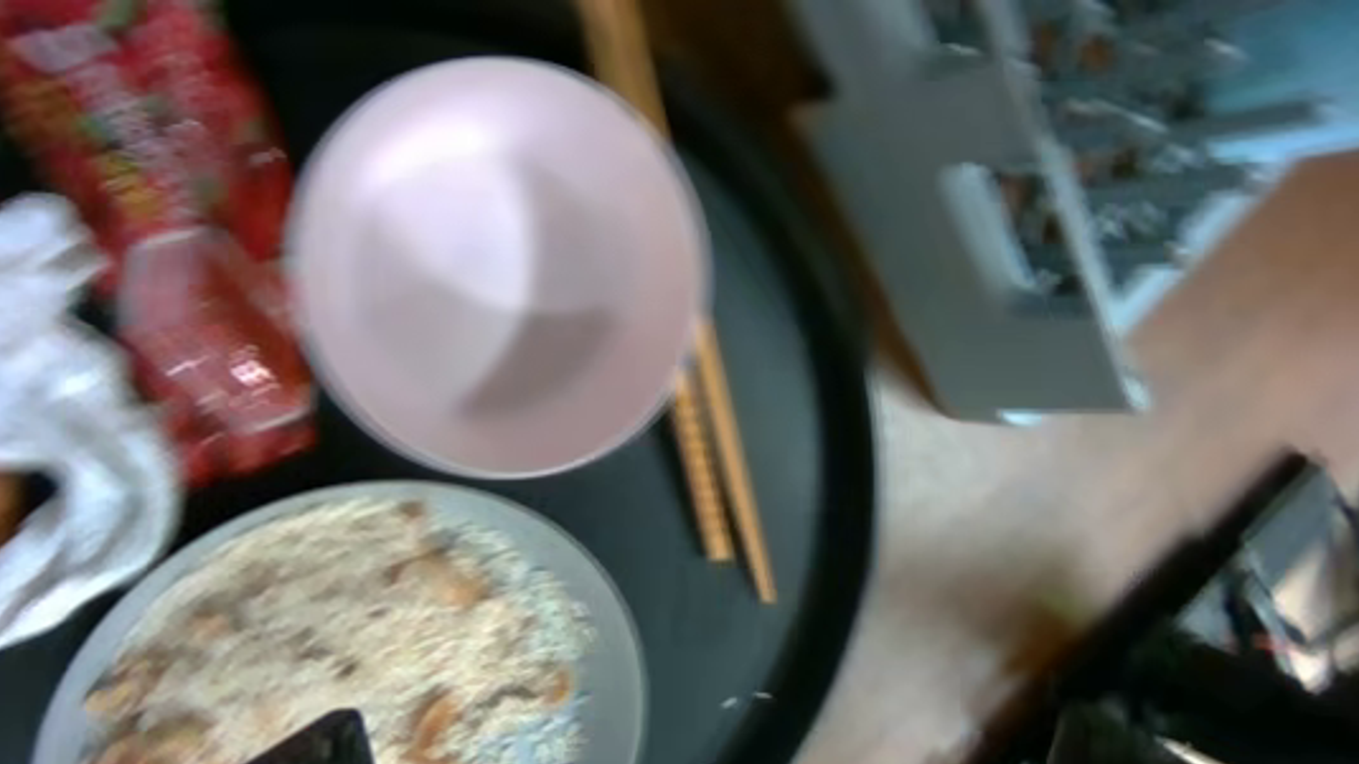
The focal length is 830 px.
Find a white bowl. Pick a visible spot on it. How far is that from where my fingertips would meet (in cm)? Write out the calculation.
Where the fingertips would meet: pixel (711, 750), depth ≈ 9.5 cm
White bowl: pixel (499, 244), depth ≈ 28.1 cm
Forward = object depth - fingertip depth = 28.1 - 9.5 = 18.6 cm
Right of the fingertips ≈ -7.4 cm
Down from the fingertips ≈ -10.7 cm
Distance = √(forward² + right² + down²) = √(18.6² + (-7.4)² + (-10.7)²) = 22.7 cm
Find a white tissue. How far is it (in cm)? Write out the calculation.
Location: (46, 414)
Edges: (19, 198), (68, 611)
Span in the image = √((68 - 19)² + (611 - 198)²) = 416 px
True span ≈ 10.8 cm
Depth = focal length × true span / span in the image = 830 × 10.8 / 416 = 21.5 cm
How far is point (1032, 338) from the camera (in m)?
0.320
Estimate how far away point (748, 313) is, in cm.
33.3
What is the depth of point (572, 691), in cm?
31.9
